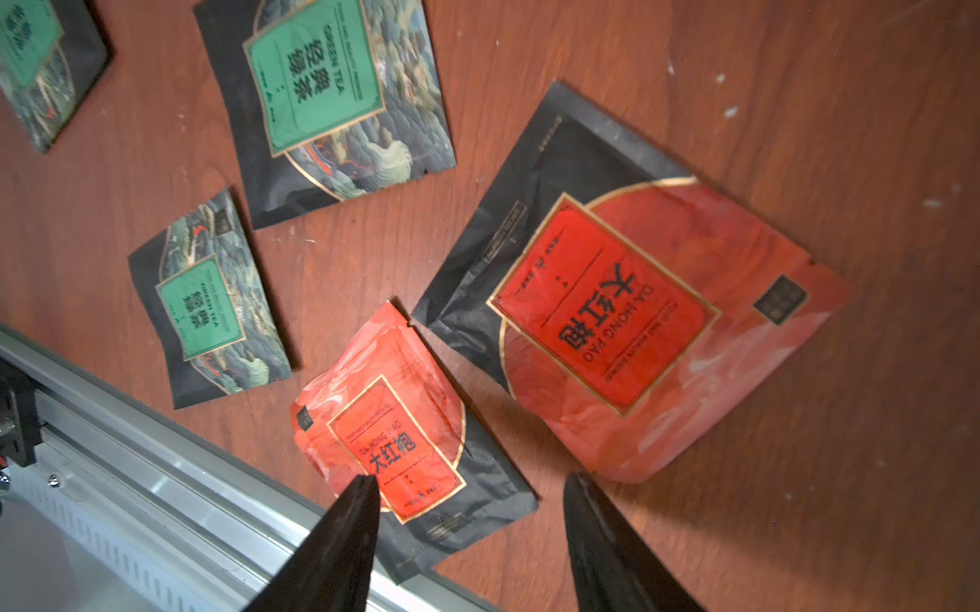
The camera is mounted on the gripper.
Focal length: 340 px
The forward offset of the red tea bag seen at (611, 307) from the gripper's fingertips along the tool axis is 26mm.
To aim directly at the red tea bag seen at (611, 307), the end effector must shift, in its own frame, up.
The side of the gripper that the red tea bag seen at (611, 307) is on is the right.
